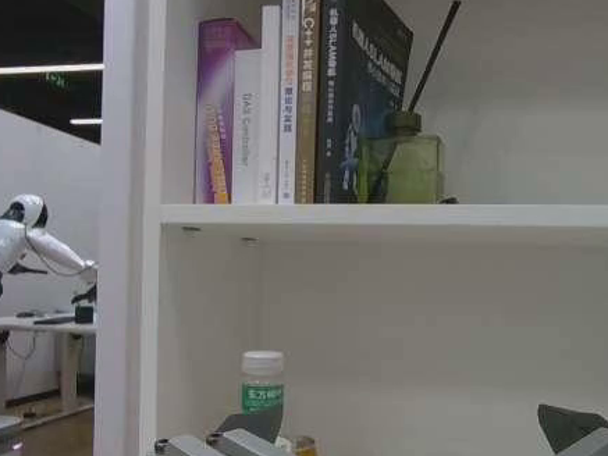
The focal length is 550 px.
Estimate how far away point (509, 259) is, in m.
0.69
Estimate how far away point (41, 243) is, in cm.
265.7
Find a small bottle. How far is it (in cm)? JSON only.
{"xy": [262, 366], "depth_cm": 52.4}
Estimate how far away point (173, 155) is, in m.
0.54
